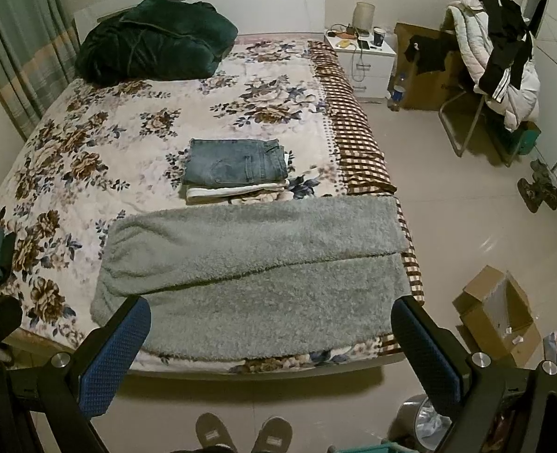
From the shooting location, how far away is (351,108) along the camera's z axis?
126.7 centimetres

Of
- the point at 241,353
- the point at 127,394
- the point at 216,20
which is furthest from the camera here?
the point at 216,20

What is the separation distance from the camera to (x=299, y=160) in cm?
107.0

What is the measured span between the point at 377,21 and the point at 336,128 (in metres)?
1.505

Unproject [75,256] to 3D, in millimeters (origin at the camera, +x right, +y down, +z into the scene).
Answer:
(-752, 120, 865)

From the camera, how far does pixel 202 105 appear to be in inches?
51.30

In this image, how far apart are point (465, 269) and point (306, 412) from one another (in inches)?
46.16

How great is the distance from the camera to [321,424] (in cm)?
104.2

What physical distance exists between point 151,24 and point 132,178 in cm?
109.7

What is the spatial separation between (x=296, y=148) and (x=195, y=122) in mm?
506

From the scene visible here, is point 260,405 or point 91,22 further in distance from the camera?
point 91,22

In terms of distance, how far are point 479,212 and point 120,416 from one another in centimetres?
242.5

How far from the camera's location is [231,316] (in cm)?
79.5

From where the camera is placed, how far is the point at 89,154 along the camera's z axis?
44.18 inches

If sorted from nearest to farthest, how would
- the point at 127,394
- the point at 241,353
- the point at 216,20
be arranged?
1. the point at 241,353
2. the point at 127,394
3. the point at 216,20

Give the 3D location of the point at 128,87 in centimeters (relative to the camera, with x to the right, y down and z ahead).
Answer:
(-91.5, -84.2, 141.8)

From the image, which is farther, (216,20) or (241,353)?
(216,20)

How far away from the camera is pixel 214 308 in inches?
31.53

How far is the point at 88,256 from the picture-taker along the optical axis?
86.8 centimetres

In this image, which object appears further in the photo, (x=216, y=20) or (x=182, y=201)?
(x=216, y=20)

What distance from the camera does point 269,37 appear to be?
180.2 cm

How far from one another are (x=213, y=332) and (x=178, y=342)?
109 millimetres

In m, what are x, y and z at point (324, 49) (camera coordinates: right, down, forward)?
(0.336, -1.231, 1.701)
